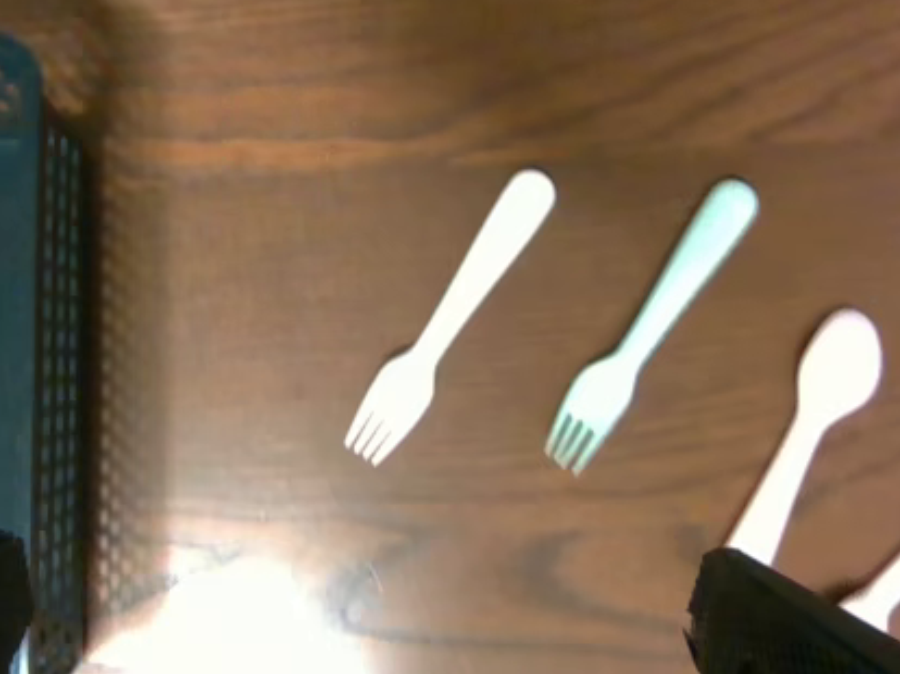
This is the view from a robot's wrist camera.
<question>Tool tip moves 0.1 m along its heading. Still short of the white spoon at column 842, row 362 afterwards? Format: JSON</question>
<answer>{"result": true}</answer>
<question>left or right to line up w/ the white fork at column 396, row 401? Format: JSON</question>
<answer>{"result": "right"}</answer>
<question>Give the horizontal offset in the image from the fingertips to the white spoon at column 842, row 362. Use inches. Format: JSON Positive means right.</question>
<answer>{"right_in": 9.0}</answer>
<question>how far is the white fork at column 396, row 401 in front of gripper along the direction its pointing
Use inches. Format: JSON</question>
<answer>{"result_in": 9.0}</answer>
